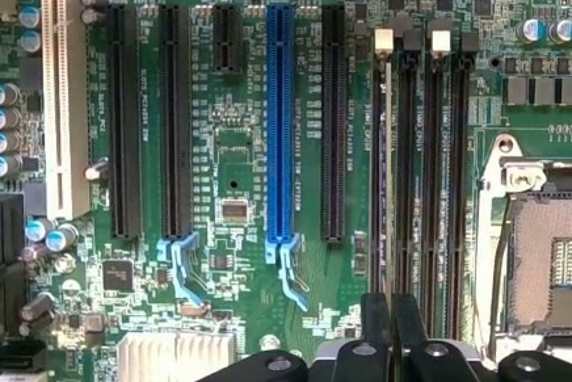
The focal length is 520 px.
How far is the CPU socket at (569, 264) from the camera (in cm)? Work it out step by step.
True size ≈ 5.5 cm
Edges: (567, 332), (571, 198)
Size in pixels = √((571 − 567)² + (332 − 198)²) = 134 px
Depth = focal length × true size ÷ size in pixels = 520 × 5.5 ÷ 134 = 21.3 cm
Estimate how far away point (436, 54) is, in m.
0.188
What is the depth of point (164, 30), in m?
0.195
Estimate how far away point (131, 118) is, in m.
0.202
